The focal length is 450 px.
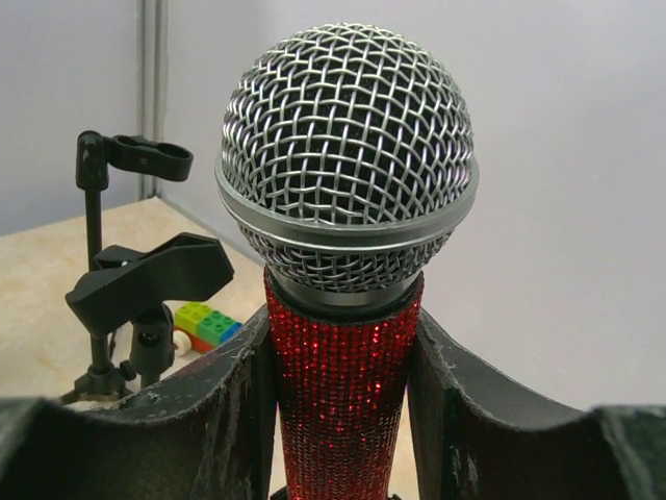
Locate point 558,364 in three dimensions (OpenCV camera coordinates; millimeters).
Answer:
(267, 135, 516)

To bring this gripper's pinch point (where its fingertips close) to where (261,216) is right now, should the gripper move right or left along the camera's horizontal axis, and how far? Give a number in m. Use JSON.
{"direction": "left", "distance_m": 0.017}

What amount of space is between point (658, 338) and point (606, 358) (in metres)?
0.058

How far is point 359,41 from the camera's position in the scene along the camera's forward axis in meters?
0.085

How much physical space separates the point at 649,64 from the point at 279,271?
44.7cm

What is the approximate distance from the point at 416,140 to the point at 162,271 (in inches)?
7.49

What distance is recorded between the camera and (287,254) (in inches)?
3.47

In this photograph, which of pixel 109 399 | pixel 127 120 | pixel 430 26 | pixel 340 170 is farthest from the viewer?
pixel 127 120

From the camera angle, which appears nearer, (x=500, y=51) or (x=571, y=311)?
(x=500, y=51)

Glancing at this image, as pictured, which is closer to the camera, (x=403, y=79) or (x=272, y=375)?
(x=403, y=79)

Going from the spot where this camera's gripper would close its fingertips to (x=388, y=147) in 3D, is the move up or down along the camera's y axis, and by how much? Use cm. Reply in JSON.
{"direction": "up", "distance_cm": 4.0}

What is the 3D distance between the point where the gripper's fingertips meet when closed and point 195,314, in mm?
412

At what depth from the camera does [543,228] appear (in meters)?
0.480

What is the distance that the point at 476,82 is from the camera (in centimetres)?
47.6

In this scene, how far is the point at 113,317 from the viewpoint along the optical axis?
0.235m

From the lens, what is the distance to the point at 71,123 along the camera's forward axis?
693 millimetres

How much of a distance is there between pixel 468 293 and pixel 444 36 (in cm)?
29.9

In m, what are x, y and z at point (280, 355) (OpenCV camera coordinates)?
(-0.013, 0.025, 0.109)

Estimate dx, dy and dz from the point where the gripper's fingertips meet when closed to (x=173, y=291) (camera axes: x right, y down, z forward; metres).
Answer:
(-0.089, 0.000, 0.096)

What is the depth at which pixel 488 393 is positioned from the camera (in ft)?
0.250

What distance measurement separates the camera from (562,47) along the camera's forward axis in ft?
1.383

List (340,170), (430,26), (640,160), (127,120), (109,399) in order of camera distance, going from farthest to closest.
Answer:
(127,120)
(430,26)
(109,399)
(640,160)
(340,170)

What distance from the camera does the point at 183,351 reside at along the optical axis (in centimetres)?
51.9

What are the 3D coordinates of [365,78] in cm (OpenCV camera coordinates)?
(0.6, -3.1, 8.1)

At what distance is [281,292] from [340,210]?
0.109 feet

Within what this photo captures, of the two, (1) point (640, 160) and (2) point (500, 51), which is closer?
(1) point (640, 160)
